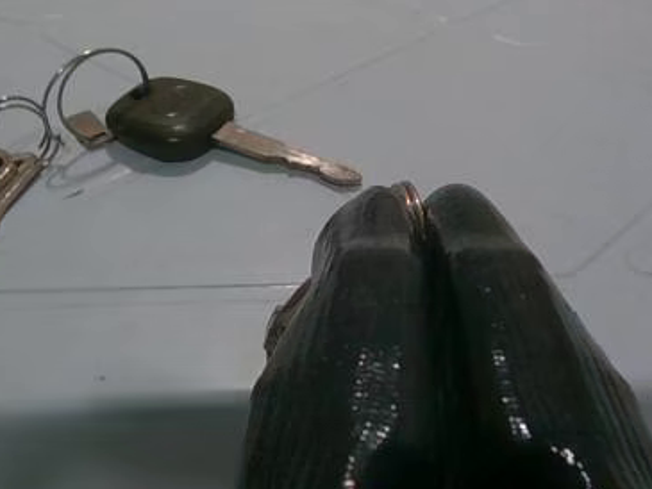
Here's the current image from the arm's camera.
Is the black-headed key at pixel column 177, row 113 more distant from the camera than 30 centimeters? nope
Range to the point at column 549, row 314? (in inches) Around 2.7 inches.
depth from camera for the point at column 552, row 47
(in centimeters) It's 26.4 centimeters away.
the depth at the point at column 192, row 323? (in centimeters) Estimated at 15.7 centimeters.
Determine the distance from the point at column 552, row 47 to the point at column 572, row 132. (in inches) I get 2.4 inches.
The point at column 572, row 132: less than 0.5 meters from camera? yep
